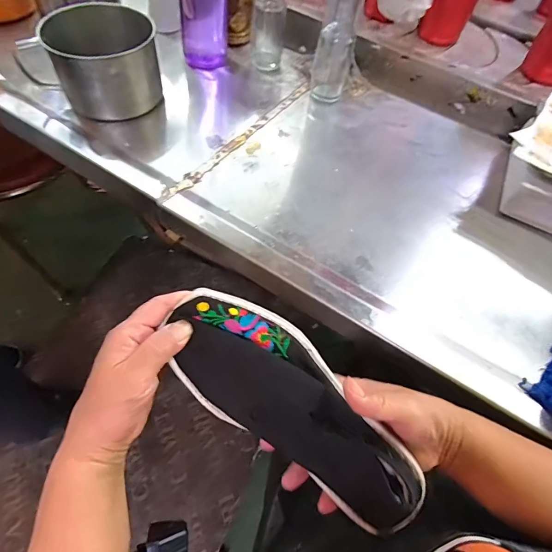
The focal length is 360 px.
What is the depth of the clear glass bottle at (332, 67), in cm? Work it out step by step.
Edge pixels: (339, 22), (322, 102)
Real span across the line of sight ≈ 12.6 cm
Span in the image = √((339 − 322)² + (102 − 22)²) = 82 px
Distance from the camera = focal length × real span ÷ span in the image = 360 × 12.6 ÷ 82 = 55.3 cm
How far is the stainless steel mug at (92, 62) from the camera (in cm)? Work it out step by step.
Edge pixels: (37, 43), (156, 44)
Real span across the line of sight ≈ 16.2 cm
Span in the image = √((156 − 37)² + (44 − 43)²) = 119 px
Distance from the camera = focal length × real span ÷ span in the image = 360 × 16.2 ÷ 119 = 49.0 cm
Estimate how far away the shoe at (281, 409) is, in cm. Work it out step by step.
Edge pixels: (173, 310), (424, 502)
Real span across the line of sight ≈ 24.6 cm
Span in the image = √((424 − 173)² + (502 − 310)²) = 316 px
Distance from the camera = focal length × real span ÷ span in the image = 360 × 24.6 ÷ 316 = 28.0 cm
